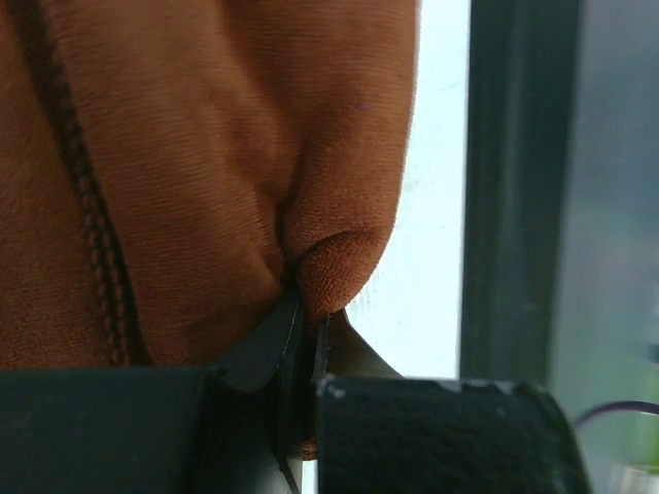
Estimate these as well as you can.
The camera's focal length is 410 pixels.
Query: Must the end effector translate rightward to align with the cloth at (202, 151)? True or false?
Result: False
